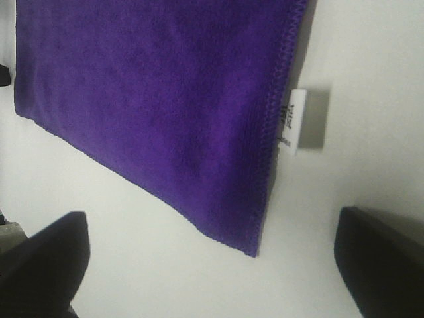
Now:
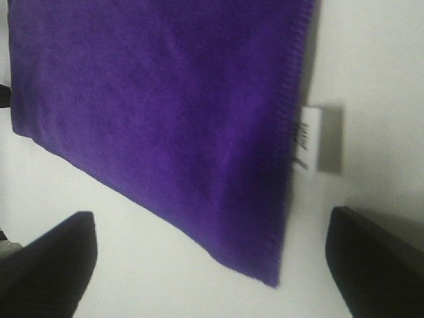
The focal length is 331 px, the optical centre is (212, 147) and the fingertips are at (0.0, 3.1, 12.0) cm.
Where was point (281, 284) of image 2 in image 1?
[260, 253]
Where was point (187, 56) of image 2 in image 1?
[187, 41]
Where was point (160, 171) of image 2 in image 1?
[155, 151]
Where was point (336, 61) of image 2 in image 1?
[325, 49]
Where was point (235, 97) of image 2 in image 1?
[229, 80]
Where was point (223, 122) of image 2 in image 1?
[217, 104]
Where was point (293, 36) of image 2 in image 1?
[289, 23]
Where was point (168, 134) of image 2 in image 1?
[164, 116]
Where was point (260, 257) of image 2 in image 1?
[242, 229]
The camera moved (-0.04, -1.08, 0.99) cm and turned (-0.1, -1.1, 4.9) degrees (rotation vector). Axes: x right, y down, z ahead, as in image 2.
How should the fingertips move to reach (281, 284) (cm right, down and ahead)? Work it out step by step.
Match in image 1: (260, 253)
Lens distortion: small
Without the rotation = (260, 253) rotated by (0.1, 1.1, -4.9) degrees = (275, 248)
Shift in y = 248 - 284 = -36 px
Pixels from centre = 248 - 147 = 101 px
Depth = (focal length * move down - pixels from centre * move ahead) / shift = (331 * (-1.08) - 101 * 0.99) / (-36) = (-357.48 - 99.99) / (-36) = -457.47 / (-36) = 12.7 cm
Right of the camera = (x - centre x) * depth / focal length = (281 - 212) * 12.7 / 331 = 2.6 cm
Down from the camera = (y - centre y) * depth / focal length = (284 - 147) * 12.7 / 331 = 5.3 cm
Offset = (right, down, depth) - fingertips = (2.6, 5.3, 12.7) - (0.0, 3.1, 12.0) = (2.6, 2.2, 0.7) cm
Between the fingers? no
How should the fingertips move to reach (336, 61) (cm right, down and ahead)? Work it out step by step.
Match in image 1: (325, 49)
Lens distortion: small
Without the rotation = (325, 49) rotated by (0.1, 1.1, -4.9) degrees = (323, 38)
Shift in y = 38 - 61 = -23 px
Pixels from centre = 38 - 147 = -109 px
Depth = (focal length * move down - pixels from centre * move ahead) / shift = (331 * (-1.08) - (-109) * 0.99) / (-23) = (-357.48 - (-107.91)) / (-23) = -249.57 / (-23) = 10.9 cm
Right of the camera = (x - centre x) * depth / focal length = (336 - 212) * 10.9 / 331 = 4.1 cm
Down from the camera = (y - centre y) * depth / focal length = (61 - 147) * 10.9 / 331 = -2.8 cm
Offset = (right, down, depth) - fingertips = (4.1, -2.8, 10.9) - (0.0, 3.1, 12.0) = (4.1, -5.9, -1.1) cm
Between the fingers? no
